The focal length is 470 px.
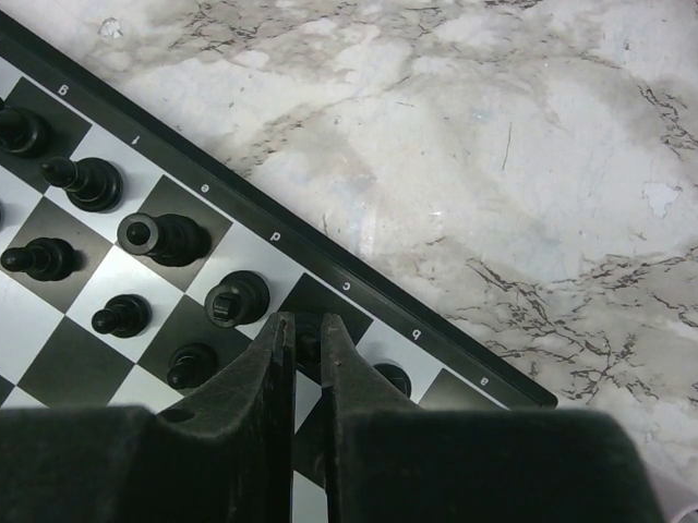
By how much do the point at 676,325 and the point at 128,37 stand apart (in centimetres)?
25.7

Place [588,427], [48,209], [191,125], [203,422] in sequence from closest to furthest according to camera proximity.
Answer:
1. [588,427]
2. [203,422]
3. [48,209]
4. [191,125]

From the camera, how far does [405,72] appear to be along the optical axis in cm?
19.5

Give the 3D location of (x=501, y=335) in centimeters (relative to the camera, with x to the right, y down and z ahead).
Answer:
(6.3, 3.0, 19.8)

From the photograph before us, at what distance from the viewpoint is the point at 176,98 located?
0.188m

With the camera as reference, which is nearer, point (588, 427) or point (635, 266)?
point (588, 427)

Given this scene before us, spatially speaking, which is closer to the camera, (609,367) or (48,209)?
(48,209)

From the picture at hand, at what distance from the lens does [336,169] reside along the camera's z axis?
0.633 ft

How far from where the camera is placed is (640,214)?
204 millimetres

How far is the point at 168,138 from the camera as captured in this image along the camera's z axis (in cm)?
17.1

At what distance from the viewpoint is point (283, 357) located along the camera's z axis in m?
0.105

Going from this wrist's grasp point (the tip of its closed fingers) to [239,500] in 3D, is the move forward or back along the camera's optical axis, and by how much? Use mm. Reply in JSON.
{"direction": "back", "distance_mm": 93}

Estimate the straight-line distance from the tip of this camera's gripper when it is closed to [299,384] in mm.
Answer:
37

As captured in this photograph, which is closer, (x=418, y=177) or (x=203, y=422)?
(x=203, y=422)

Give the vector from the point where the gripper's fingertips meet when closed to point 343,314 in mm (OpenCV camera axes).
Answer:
(10, 0, 27)

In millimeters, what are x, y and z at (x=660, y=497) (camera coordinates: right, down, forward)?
(103, 78, 160)

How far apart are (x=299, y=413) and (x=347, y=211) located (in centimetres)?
8.1

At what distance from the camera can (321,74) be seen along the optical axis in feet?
0.632

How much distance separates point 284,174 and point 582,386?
15.2 cm

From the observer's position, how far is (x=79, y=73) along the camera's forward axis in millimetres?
169

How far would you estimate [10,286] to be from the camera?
0.165m

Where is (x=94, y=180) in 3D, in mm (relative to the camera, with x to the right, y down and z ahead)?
(-88, -28, 158)

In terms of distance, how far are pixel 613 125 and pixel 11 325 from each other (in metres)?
0.251

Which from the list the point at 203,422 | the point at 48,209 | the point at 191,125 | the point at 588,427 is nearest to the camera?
the point at 588,427

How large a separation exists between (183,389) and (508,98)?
173 millimetres

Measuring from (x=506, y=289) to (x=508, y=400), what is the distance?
0.045 meters

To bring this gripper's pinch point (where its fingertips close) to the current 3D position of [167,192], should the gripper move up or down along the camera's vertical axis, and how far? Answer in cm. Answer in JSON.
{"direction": "up", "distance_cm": 4.5}
